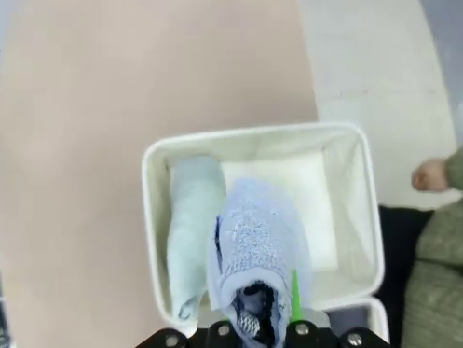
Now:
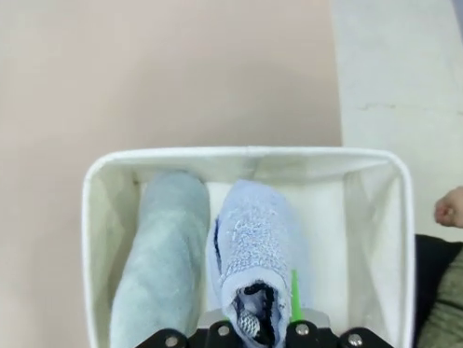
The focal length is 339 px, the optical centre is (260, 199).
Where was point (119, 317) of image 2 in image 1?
[175, 262]
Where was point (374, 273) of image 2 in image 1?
[354, 225]
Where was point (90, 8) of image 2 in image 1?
[112, 37]
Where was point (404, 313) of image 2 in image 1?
[379, 249]
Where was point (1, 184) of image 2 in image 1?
[48, 185]
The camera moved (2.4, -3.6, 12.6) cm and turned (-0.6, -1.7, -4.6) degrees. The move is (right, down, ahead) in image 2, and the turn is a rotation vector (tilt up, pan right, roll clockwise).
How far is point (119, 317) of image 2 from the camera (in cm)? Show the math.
In image 1: (175, 262)
Lens distortion: too large to triangulate
Depth ~ 24.8 cm
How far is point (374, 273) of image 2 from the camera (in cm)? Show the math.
In image 1: (354, 225)
Lens distortion: too large to triangulate
Depth ~ 33.6 cm
